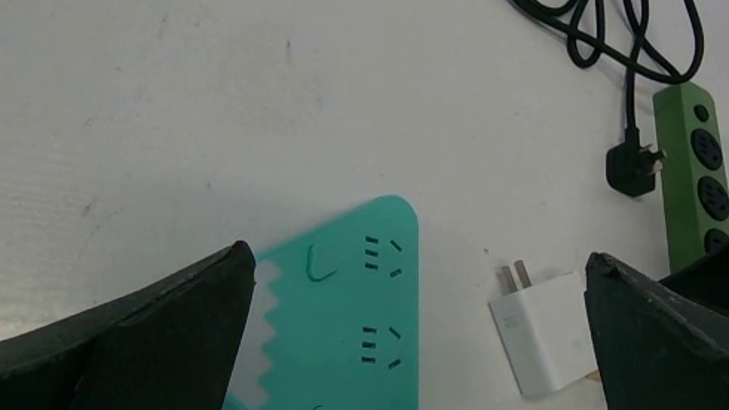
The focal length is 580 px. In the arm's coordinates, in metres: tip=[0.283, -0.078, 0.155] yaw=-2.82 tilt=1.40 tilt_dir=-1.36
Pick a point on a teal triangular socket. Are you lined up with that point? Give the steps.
Teal triangular socket: pixel (321, 406)
Spot straight below the gripper: (289, 340)
Gap right in the picture ≈ 0.018 m
Gap up in the picture ≈ -0.023 m
Picture right, in the arm's axes = (cos(yaw), sin(yaw)) = (cos(-2.82), sin(-2.82)) = (-0.949, -0.316)
Picture up, in the arm's axes = (-sin(yaw), cos(yaw)) = (0.316, -0.949)
Move = gap right × picture right + gap up × picture up = 0.018 × (-0.949, -0.316) + (-0.023) × (0.316, -0.949) = (-0.024, 0.016) m
New position = tip + move = (0.283, -0.078) + (-0.024, 0.016) = (0.259, -0.062) m
Distance to move = √((-0.024)² + 0.016²) = 0.029 m
Lined up (within 0.02 m)? 0.029 ≥ 0.02, so no
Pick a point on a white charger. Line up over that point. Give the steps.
White charger: pixel (542, 327)
Spot straight below the gripper: (289, 340)
Gap right in the picture ≈ 0.140 m
Gap up in the picture ≈ 0.028 m
Picture right, in the arm's axes = (cos(yaw), sin(yaw)) = (cos(-2.82), sin(-2.82)) = (-0.949, -0.316)
Picture up, in the arm's axes = (-sin(yaw), cos(yaw)) = (0.316, -0.949)
Move = gap right × picture right + gap up × picture up = 0.140 × (-0.949, -0.316) + 0.028 × (0.316, -0.949) = (-0.124, -0.071) m
New position = tip + move = (0.283, -0.078) + (-0.124, -0.071) = (0.159, -0.149) m
Distance to move = √((-0.124)² + (-0.071)²) = 0.143 m
Lined up before the move (within 0.02 m)? 0.143 ≥ 0.02, so no
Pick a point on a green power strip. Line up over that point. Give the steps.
Green power strip: pixel (698, 208)
Spot straight below the gripper: (289, 340)
Gap right in the picture ≈ 0.300 m
Gap up in the picture ≈ 0.140 m
Picture right, in the arm's axes = (cos(yaw), sin(yaw)) = (cos(-2.82), sin(-2.82)) = (-0.949, -0.316)
Picture up, in the arm's axes = (-sin(yaw), cos(yaw)) = (0.316, -0.949)
Move = gap right × picture right + gap up × picture up = 0.300 × (-0.949, -0.316) + 0.140 × (0.316, -0.949) = (-0.240, -0.228) m
New position = tip + move = (0.283, -0.078) + (-0.240, -0.228) = (0.043, -0.306) m
Distance to move = √((-0.240)² + (-0.228)²) = 0.331 m
Lined up before the move (within 0.02 m)? 0.331 ≥ 0.02, so no
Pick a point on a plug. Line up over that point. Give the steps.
Plug: pixel (636, 167)
Spot straight below the gripper: (289, 340)
Gap right in the picture ≈ 0.244 m
Gap up in the picture ≈ 0.162 m
Picture right, in the arm's axes = (cos(yaw), sin(yaw)) = (cos(-2.82), sin(-2.82)) = (-0.949, -0.316)
Picture up, in the arm's axes = (-sin(yaw), cos(yaw)) = (0.316, -0.949)
Move = gap right × picture right + gap up × picture up = 0.244 × (-0.949, -0.316) + 0.162 × (0.316, -0.949) = (-0.180, -0.231) m
New position = tip + move = (0.283, -0.078) + (-0.180, -0.231) = (0.103, -0.309) m
Distance to move = √((-0.180)² + (-0.231)²) = 0.293 m
Lined up before the move (within 0.02 m)? 0.293 ≥ 0.02, so no
